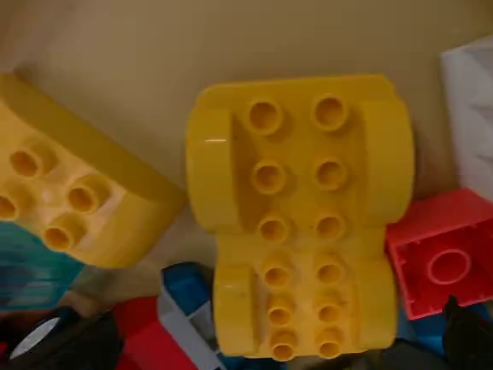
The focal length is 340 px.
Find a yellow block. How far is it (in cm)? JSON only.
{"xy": [78, 186], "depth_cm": 9.0}
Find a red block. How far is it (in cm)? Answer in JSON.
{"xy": [448, 258], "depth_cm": 10.8}
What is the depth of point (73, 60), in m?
0.097
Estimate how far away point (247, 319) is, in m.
0.103
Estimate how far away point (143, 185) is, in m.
0.102
